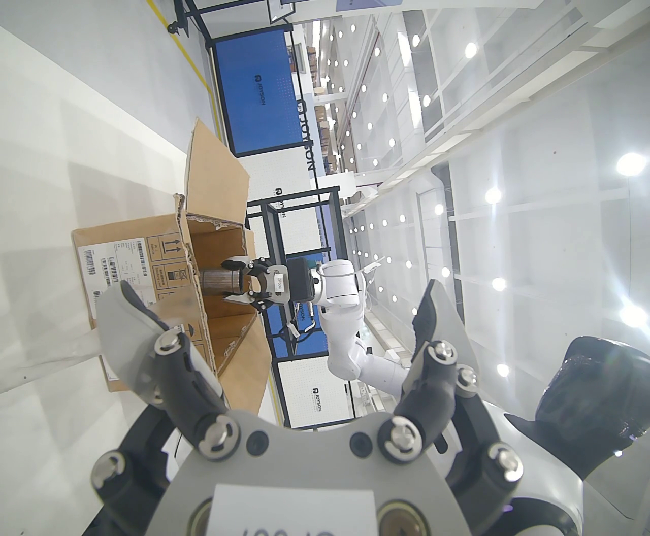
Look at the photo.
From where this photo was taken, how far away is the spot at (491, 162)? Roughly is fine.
4.1 meters

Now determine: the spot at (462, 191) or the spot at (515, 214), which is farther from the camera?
the spot at (462, 191)

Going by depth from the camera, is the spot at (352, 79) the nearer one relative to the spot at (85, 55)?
no

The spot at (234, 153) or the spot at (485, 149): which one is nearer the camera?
the spot at (234, 153)

